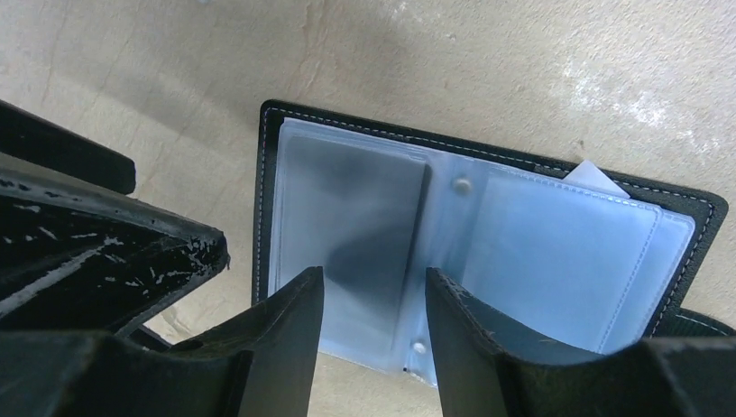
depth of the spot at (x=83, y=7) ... 0.16 metres.
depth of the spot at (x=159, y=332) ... 0.22 metres.
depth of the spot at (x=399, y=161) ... 0.14 metres.
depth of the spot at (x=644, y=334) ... 0.13 metres.
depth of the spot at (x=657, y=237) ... 0.12 metres.
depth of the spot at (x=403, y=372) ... 0.17 metres.
